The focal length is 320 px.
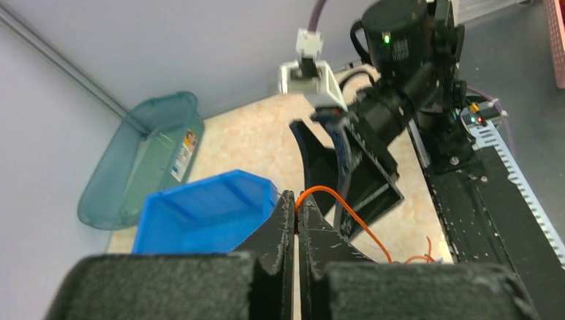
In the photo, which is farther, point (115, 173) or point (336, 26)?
point (115, 173)

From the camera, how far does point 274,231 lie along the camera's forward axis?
0.095m

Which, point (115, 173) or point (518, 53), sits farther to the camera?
point (115, 173)

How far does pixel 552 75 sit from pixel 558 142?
0.143 metres

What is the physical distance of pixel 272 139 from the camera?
28.30 inches

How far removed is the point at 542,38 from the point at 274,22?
53.7 centimetres

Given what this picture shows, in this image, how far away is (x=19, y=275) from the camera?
598 millimetres

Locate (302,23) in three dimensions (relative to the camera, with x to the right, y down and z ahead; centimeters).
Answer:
(4.7, -31.3, 71.7)

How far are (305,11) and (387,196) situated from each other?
0.547 meters

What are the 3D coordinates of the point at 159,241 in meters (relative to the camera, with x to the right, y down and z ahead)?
(-0.228, 0.152, 0.597)

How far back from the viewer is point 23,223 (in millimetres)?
627

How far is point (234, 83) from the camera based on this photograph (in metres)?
0.849

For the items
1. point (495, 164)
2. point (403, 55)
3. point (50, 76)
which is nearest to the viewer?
point (403, 55)

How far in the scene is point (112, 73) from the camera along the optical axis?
81.6 centimetres

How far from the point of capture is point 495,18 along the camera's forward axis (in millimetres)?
640

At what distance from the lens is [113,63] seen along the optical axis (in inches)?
31.28

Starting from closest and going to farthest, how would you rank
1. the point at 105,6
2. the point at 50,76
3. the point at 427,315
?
the point at 427,315
the point at 105,6
the point at 50,76

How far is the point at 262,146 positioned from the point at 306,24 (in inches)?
11.70

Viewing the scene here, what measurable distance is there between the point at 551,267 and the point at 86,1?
93.3cm

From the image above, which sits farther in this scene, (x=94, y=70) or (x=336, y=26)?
(x=94, y=70)

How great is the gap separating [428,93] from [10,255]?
743mm

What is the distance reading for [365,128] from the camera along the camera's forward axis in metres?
0.276

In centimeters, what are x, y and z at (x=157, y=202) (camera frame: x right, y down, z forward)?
(-23.6, 8.0, 60.9)
